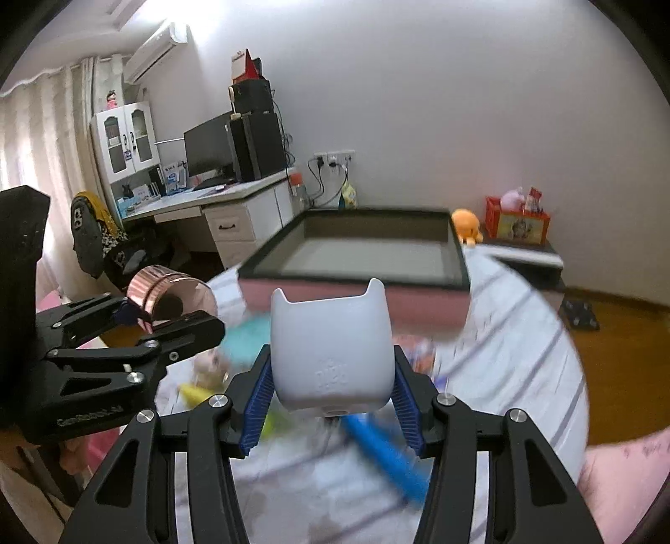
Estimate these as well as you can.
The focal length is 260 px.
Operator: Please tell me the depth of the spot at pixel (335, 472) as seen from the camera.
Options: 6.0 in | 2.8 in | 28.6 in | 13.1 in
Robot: 6.0 in
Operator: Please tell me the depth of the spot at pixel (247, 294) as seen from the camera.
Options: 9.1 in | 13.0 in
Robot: 13.0 in
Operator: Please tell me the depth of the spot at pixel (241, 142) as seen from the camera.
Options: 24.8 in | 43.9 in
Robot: 43.9 in
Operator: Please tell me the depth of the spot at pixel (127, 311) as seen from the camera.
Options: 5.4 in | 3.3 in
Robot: 5.4 in
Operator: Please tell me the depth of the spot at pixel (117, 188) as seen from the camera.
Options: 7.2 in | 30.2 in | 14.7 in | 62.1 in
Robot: 62.1 in
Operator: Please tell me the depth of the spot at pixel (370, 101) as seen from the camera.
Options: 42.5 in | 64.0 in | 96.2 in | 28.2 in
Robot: 42.5 in
